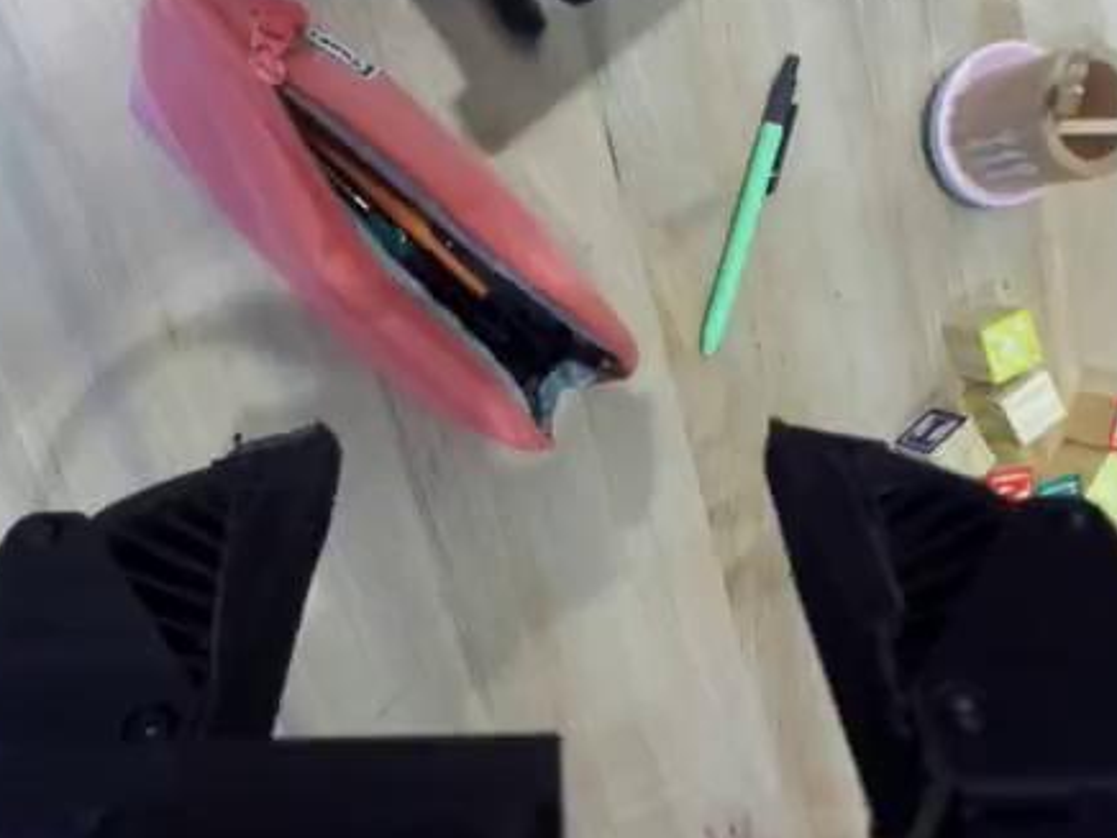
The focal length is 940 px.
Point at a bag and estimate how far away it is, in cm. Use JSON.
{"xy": [400, 239], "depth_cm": 34.2}
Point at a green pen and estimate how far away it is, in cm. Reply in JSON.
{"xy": [767, 162], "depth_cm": 44.5}
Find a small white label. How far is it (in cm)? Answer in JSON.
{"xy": [334, 47], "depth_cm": 36.3}
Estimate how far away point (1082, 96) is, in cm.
41.8
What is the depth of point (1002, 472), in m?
0.48
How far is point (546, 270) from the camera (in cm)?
35.0
